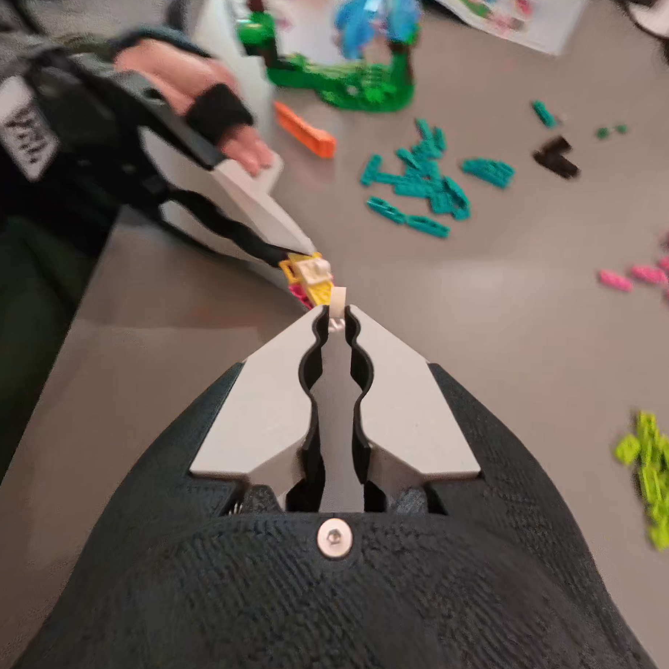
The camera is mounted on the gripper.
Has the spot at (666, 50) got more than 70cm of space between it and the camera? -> no
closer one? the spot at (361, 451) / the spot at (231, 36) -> the spot at (361, 451)
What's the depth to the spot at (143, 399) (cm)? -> 18.4cm
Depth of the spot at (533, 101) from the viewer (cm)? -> 28.6cm
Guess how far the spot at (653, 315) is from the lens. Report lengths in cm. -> 21.0cm
